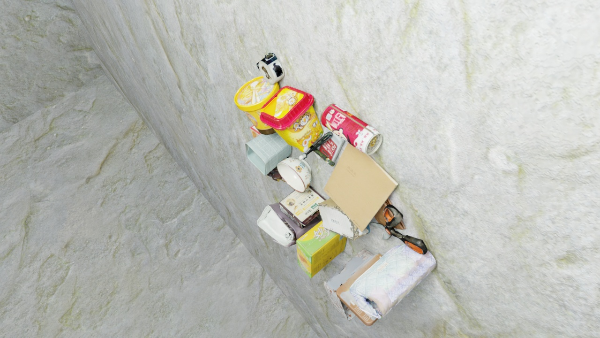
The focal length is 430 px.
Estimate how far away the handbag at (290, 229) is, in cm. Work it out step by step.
Edges: (263, 210), (313, 226)
Real span across the line of sight ≈ 17.5 cm
Span in pixels = √((313 − 263)² + (226 − 210)²) = 52 px
Distance = focal length × real span ÷ span in pixels = 430 × 17.5 ÷ 52 = 144.7 cm
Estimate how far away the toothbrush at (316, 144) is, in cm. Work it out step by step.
Edges: (298, 159), (332, 132)
Real span across the line of sight ≈ 10.5 cm
Span in pixels = √((332 − 298)² + (159 − 132)²) = 43 px
Distance = focal length × real span ÷ span in pixels = 430 × 10.5 ÷ 43 = 105.0 cm
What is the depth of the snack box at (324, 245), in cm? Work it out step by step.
Edges: (305, 272), (346, 238)
Real span across the line of sight ≈ 16.9 cm
Span in pixels = √((346 − 305)² + (272 − 238)²) = 53 px
Distance = focal length × real span ÷ span in pixels = 430 × 16.9 ÷ 53 = 137.1 cm
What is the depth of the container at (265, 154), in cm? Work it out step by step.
Edges: (252, 163), (282, 138)
Real span across the line of sight ≈ 11.5 cm
Span in pixels = √((282 − 252)² + (163 − 138)²) = 39 px
Distance = focal length × real span ÷ span in pixels = 430 × 11.5 ÷ 39 = 126.8 cm
